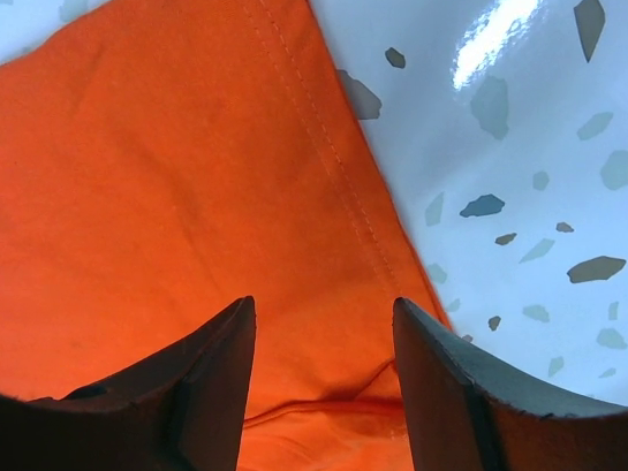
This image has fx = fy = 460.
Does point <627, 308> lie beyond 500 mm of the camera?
no

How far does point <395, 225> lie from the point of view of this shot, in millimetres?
approx. 177 mm

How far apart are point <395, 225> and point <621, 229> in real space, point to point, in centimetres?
approx. 8.5 cm

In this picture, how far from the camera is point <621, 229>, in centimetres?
approx. 16.7 cm

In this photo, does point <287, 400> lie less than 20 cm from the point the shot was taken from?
no

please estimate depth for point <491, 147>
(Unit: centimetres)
approx. 15.7 cm

